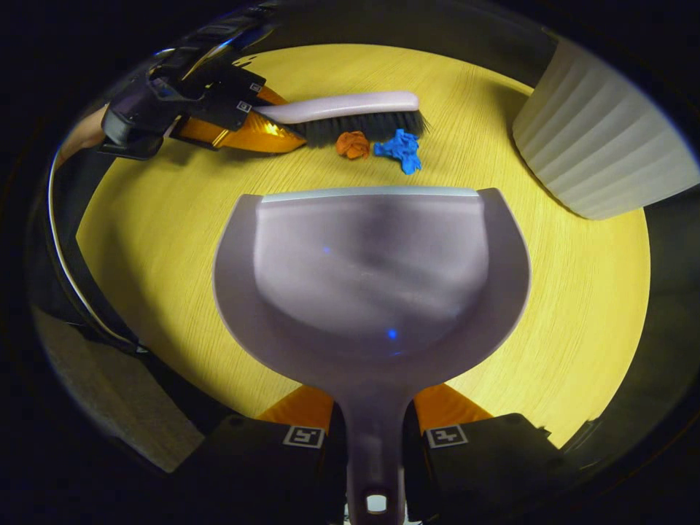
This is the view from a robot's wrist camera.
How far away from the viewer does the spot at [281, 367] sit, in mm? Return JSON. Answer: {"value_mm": 116}
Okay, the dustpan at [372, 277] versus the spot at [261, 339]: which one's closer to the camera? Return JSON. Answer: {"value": "spot at [261, 339]"}
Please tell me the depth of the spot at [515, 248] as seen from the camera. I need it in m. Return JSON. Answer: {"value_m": 0.131}
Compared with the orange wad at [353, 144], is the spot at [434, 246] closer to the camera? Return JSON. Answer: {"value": true}
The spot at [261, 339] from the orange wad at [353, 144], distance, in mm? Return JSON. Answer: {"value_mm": 210}
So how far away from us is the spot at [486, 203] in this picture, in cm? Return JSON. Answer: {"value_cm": 16.0}
